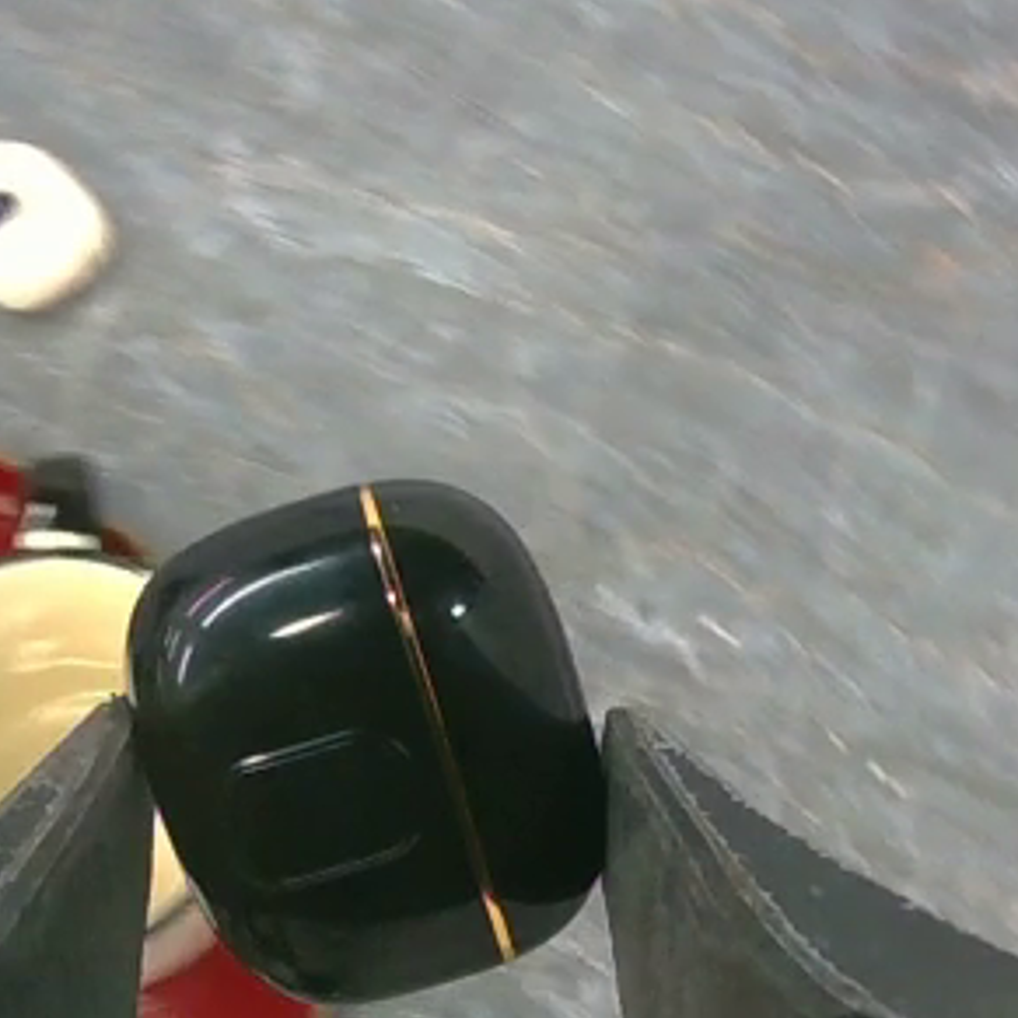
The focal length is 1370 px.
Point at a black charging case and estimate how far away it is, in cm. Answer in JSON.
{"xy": [355, 715], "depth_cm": 13.1}
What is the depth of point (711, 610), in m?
0.394
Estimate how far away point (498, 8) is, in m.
0.475
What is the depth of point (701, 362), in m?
0.424
